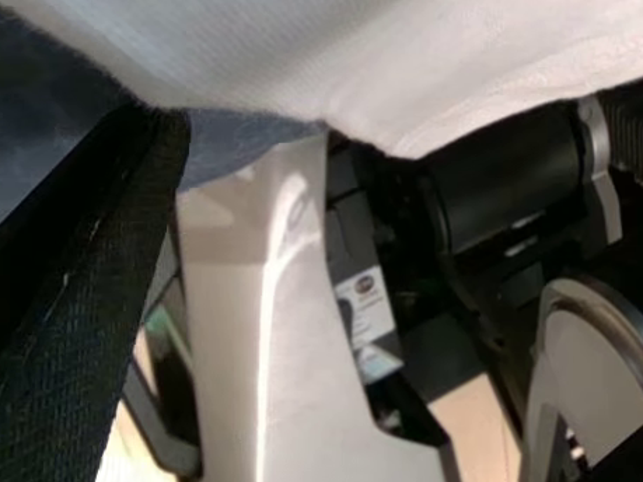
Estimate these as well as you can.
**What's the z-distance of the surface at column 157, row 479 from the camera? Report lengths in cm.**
66.8 centimetres

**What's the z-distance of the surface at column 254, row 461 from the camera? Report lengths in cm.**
61.7 centimetres

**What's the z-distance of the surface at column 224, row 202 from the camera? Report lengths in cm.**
52.4 centimetres

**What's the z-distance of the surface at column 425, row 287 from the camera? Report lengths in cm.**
68.0 centimetres

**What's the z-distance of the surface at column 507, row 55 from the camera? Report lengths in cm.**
16.2 centimetres

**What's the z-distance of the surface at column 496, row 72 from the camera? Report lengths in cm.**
16.8 centimetres

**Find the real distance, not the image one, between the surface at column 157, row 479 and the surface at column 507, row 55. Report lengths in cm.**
56.2 centimetres

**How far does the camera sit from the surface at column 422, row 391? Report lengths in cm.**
73.8 centimetres

